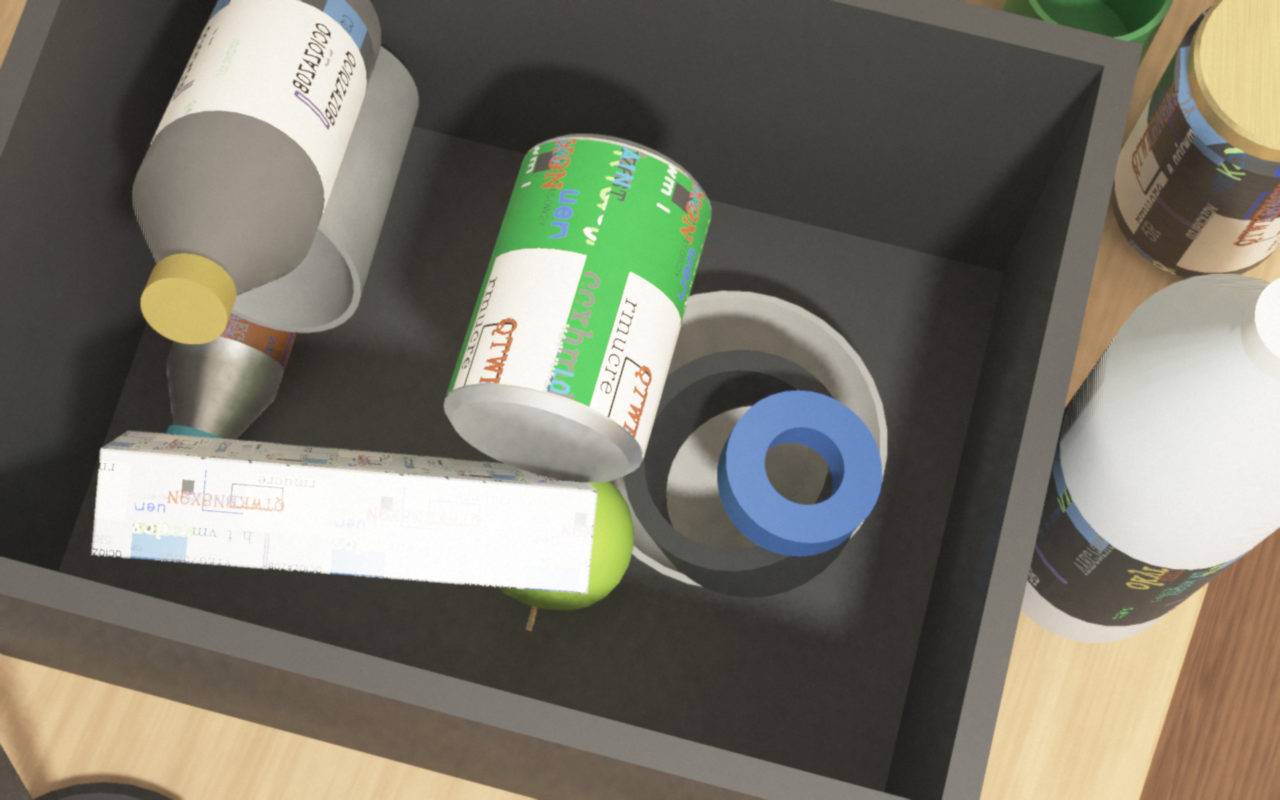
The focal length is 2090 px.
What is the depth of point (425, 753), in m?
0.84
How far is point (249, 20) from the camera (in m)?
0.79
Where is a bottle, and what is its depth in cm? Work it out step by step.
Location: (249, 154)
Edges: (158, 130), (330, 191)
Apparent size = √((330 - 158)² + (191 - 130)²) = 182 px
True size ≈ 6.5 cm
Depth = focal length × true size / apparent size = 2090 × 6.5 / 182 = 74.6 cm
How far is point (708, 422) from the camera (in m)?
0.94
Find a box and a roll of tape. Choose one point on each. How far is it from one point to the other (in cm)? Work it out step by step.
Box: pixel (341, 512), depth ≈ 73.3 cm
Roll of tape: pixel (817, 432), depth ≈ 82.1 cm
Difference across the image ≈ 17.7 cm
Depth difference = 82.1 - 73.3 = 8.8 cm
Distance = √(difference across the image² + depth difference²) = √(17.7² + 8.8²) = 19.8 cm
